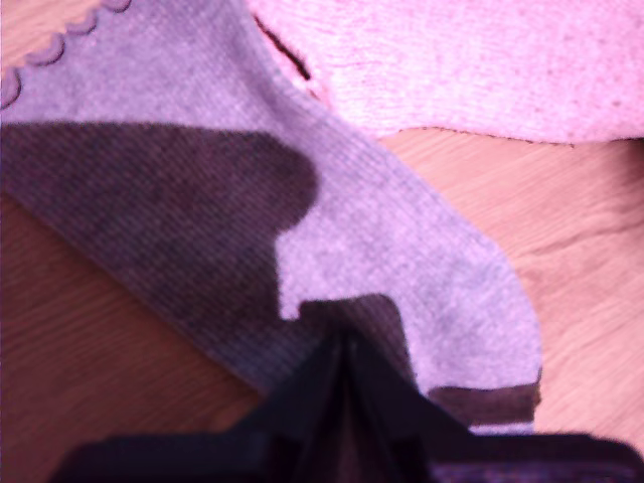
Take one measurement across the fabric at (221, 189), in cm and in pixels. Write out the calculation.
Actual size ~ 14.4 cm
Edges: (65, 39), (430, 390)
Apparent size = sqrt((430 - 65)**2 + (390 - 39)**2) = 506 px
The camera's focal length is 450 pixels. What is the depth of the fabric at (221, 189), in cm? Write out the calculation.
Depth = focal length * actual size / apparent size = 450 * 14.4 / 506 = 12.8 cm
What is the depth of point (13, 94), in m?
0.120
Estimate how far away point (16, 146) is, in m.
0.119
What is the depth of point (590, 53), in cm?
15.8
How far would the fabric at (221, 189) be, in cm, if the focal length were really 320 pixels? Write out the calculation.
Depth = focal length * actual size / apparent size = 320 * 14.4 / 506 = 9.1 cm
